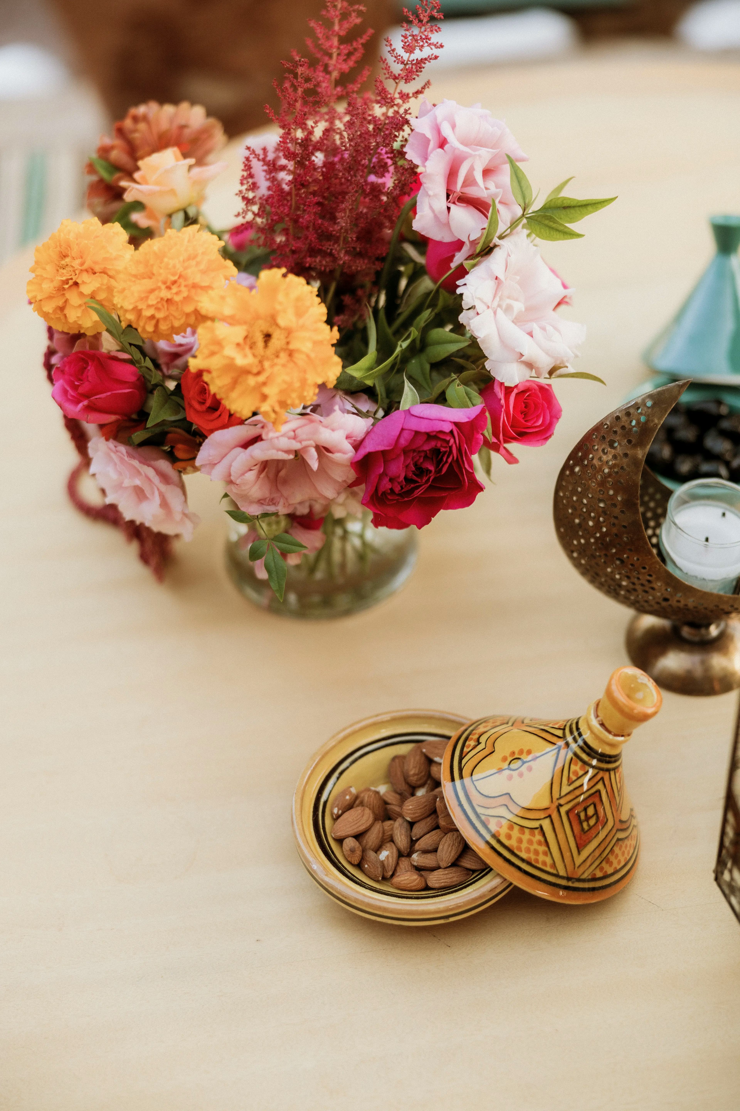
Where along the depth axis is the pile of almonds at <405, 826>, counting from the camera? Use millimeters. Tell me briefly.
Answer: Looks like 738 mm.
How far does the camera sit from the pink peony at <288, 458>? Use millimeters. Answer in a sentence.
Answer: Its depth is about 706 mm.
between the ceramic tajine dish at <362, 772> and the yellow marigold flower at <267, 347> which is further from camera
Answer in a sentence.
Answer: The ceramic tajine dish is farther.
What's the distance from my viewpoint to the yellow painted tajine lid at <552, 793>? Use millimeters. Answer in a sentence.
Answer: I'd estimate 706 mm.
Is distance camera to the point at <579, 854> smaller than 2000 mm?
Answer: Yep
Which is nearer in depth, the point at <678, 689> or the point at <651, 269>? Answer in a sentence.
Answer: It's the point at <678, 689>.
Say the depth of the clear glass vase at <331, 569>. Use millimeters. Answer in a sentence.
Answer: The depth is 890 mm.
